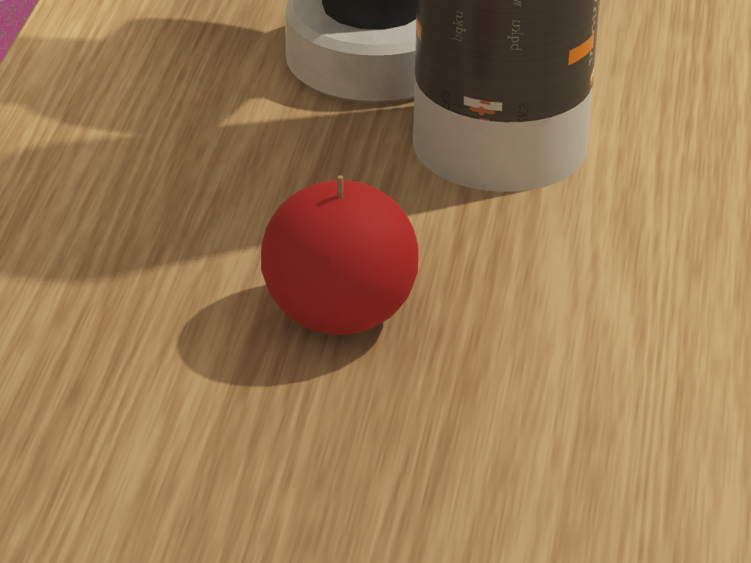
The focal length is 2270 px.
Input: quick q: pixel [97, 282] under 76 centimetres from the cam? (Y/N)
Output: N
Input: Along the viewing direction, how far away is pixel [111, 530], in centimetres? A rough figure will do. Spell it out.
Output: ninety-one centimetres
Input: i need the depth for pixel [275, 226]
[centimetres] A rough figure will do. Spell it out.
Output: ninety-nine centimetres
